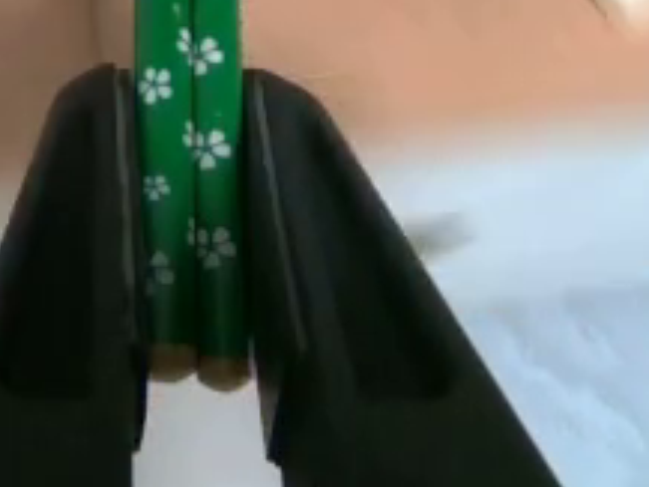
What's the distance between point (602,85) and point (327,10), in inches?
2.1 inches

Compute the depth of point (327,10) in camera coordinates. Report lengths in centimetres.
18.6 centimetres

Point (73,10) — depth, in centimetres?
17.5 centimetres

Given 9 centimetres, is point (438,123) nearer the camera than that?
no

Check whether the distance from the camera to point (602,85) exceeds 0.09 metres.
yes

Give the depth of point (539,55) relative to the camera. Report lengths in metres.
0.193 metres

